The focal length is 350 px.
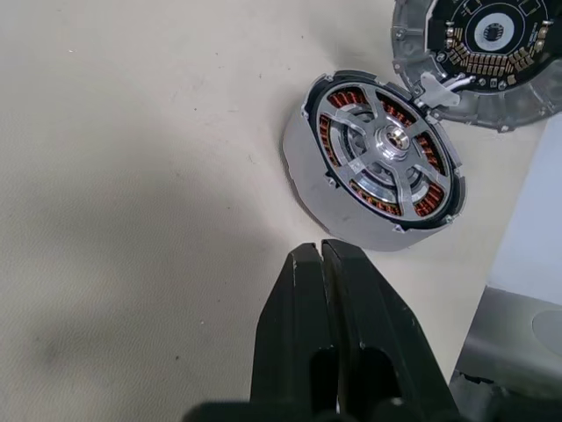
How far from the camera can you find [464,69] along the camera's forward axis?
6.22 inches

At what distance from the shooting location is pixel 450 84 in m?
0.161

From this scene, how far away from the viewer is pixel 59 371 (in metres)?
0.094

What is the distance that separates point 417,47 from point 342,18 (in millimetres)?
89

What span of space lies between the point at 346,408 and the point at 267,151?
4.47 inches

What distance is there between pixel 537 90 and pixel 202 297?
0.162 meters

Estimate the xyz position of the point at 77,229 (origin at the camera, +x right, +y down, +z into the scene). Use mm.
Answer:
(-65, 5, 110)

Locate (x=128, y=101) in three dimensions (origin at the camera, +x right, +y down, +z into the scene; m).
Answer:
(-0.060, -0.044, 0.135)

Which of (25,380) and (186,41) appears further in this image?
(186,41)

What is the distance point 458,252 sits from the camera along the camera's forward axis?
18.3 cm

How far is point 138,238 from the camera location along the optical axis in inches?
4.60

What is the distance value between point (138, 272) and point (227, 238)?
3.4 centimetres

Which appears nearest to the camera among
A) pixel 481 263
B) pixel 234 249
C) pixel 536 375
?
pixel 234 249

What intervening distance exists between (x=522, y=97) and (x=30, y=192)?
7.72 inches

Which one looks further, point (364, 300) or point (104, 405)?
point (104, 405)

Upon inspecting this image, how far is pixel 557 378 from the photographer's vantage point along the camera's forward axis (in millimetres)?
286

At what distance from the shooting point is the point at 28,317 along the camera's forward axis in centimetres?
9.6

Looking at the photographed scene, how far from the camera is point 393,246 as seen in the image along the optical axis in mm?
150

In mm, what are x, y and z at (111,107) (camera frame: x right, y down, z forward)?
(-64, -40, 131)

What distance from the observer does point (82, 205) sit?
113 mm

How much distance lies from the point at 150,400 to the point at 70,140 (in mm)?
90

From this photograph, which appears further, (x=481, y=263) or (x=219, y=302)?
(x=481, y=263)

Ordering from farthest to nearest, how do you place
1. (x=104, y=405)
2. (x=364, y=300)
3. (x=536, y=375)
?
(x=536, y=375)
(x=104, y=405)
(x=364, y=300)
